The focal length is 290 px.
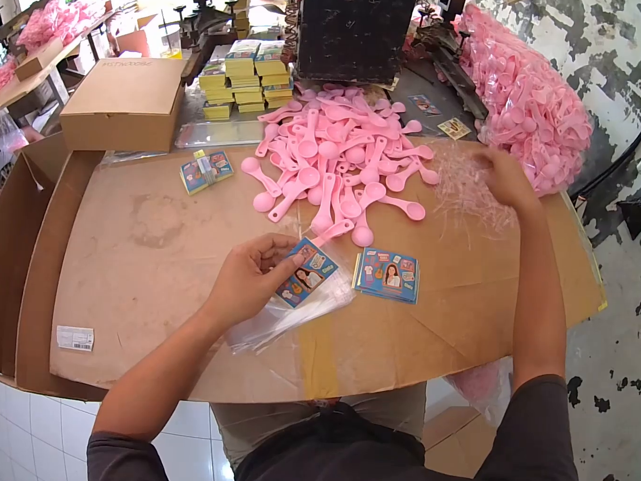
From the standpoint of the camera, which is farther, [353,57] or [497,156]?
[353,57]

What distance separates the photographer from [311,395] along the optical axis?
1.152 feet

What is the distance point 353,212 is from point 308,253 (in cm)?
13.1

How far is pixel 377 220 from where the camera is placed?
0.480 metres

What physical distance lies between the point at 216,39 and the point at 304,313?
718 mm

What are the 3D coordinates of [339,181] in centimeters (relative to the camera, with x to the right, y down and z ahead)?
(3.3, -9.9, 48.3)

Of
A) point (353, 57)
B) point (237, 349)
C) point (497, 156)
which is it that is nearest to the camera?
point (237, 349)

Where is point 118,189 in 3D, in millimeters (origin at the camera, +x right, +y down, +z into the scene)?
(-404, -99, 472)

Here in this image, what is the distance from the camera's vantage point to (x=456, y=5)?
546 mm

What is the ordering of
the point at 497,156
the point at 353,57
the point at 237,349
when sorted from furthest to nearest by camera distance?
the point at 353,57
the point at 497,156
the point at 237,349

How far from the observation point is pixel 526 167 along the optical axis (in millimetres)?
495

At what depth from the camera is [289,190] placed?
0.480 meters

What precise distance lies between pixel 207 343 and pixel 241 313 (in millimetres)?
59

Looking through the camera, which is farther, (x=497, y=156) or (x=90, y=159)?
(x=90, y=159)

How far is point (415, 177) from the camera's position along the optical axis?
53.4 centimetres

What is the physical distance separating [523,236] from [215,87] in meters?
0.643

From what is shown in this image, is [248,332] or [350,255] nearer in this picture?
[248,332]

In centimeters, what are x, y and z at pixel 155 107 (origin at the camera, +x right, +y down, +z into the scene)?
(-31.5, -25.3, 44.7)

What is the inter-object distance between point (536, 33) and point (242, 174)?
4.795 feet

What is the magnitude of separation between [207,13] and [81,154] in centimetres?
48.3

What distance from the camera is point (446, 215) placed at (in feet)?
1.637

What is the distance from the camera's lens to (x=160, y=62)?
0.515 m

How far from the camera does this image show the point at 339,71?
497 millimetres
